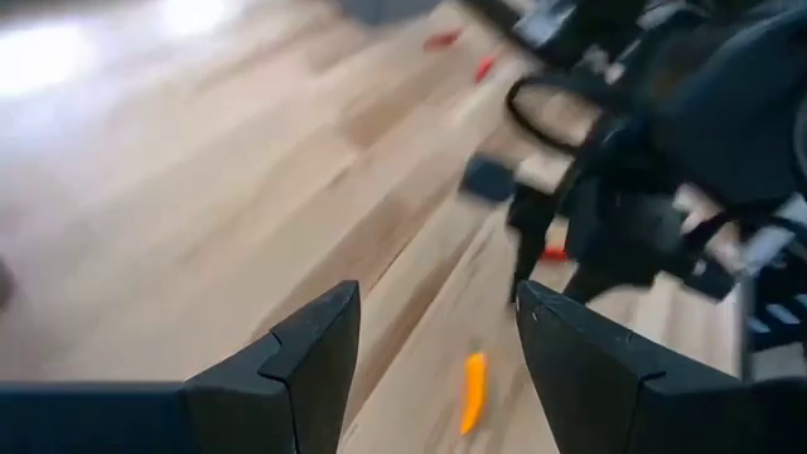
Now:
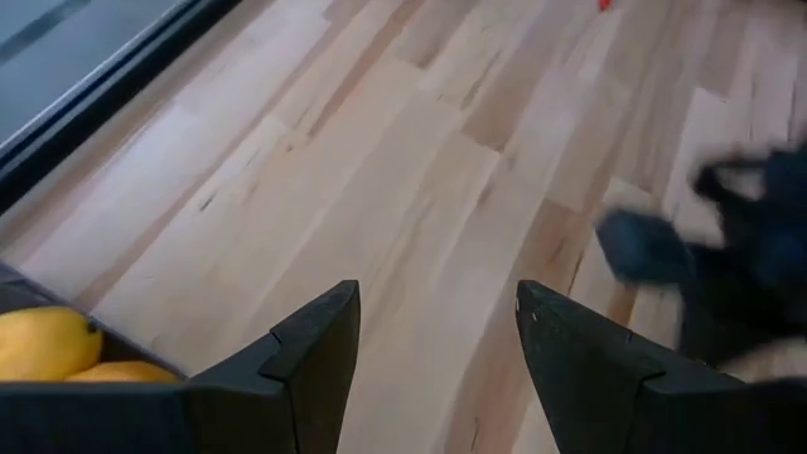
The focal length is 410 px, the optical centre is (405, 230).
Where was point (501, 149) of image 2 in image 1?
[364, 149]
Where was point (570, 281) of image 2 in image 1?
[393, 257]
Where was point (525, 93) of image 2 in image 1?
[397, 117]
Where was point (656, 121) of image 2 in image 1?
hidden
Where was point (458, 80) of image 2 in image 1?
[344, 90]
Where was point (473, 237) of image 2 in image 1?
[318, 206]
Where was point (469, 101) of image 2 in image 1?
[349, 108]
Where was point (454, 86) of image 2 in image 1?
[339, 93]
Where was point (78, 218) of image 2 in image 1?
out of view
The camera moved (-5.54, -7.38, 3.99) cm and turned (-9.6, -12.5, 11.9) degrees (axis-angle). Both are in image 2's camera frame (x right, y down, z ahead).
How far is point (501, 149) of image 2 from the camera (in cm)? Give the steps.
Match in image 1: (364, 149)
Lens distortion: small
Without the rotation = (364, 149) rotated by (9.6, 12.5, -11.9) degrees = (430, 76)
Disparity in y = 76 - 149 = -73 px
Pixels from centre = 76 - 230 = -154 px
Depth = (focal length · move down - pixels from centre · move ahead) / disparity = (410 · (-7.38) - (-154) · 3.99) / (-73) = (-3025.8 - (-614.46)) / (-73) = -2411.34 / (-73) = 33.0 cm
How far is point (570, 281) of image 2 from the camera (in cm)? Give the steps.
Match in image 1: (393, 257)
Lens distortion: small
Without the rotation = (393, 257) rotated by (9.6, 12.5, -11.9) degrees = (482, 181)
Disparity in y = 181 - 281 = -100 px
Pixels from centre = 181 - 230 = -49 px
Depth = (focal length · move down - pixels from centre · move ahead) / disparity = (410 · (-7.38) - (-49) · 3.99) / (-100) = (-3025.8 - (-195.51)) / (-100) = -2830.29 / (-100) = 28.3 cm
